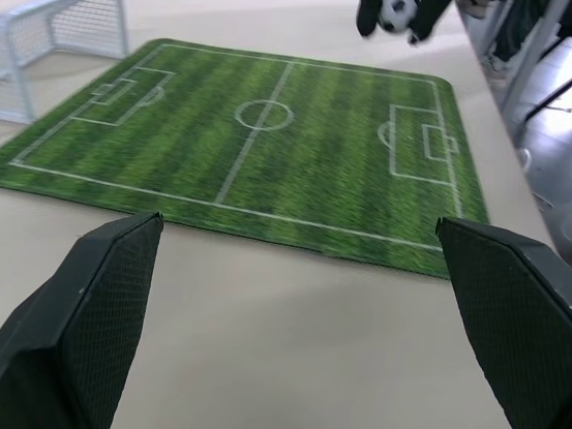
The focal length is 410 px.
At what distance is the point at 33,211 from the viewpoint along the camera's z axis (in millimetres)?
171

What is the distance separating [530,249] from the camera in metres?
0.073

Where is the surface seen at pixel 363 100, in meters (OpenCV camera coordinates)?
(0.049, -0.073, 0.261)

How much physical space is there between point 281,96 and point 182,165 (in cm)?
9.4

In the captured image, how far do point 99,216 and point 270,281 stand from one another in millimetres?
79

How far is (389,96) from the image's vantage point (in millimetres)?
268

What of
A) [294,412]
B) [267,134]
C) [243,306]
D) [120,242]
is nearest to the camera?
[120,242]

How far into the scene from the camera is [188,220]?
16.9 cm

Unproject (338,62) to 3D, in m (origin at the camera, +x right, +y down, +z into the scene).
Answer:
(0.040, -0.117, 0.310)

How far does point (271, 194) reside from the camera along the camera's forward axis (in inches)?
7.25

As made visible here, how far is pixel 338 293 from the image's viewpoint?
14.8 centimetres

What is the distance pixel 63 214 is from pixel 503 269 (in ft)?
0.541

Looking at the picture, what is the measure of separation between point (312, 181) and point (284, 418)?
10.8 cm

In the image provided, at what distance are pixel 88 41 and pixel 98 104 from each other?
111 mm

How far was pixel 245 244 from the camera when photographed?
0.533 feet

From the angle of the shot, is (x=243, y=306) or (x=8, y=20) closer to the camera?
(x=243, y=306)

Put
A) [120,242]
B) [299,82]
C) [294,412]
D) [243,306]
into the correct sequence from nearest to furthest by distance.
[120,242], [294,412], [243,306], [299,82]

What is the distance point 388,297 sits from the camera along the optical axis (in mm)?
148

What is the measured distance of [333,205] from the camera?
0.181 meters

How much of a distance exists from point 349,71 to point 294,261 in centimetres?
19.0

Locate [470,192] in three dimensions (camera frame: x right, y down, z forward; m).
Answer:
(0.087, -0.010, 0.194)

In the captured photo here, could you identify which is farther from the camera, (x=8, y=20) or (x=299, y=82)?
(x=299, y=82)

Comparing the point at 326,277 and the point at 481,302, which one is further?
the point at 326,277
